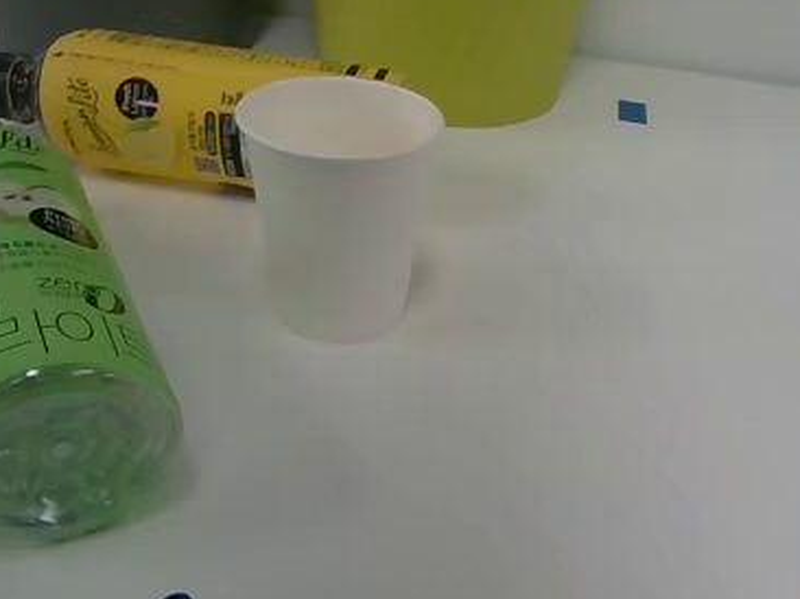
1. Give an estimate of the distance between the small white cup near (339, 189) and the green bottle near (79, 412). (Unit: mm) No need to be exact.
109 mm.
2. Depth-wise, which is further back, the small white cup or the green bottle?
The small white cup.
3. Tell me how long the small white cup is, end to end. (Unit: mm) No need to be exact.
98 mm.
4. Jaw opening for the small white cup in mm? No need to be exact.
58 mm.
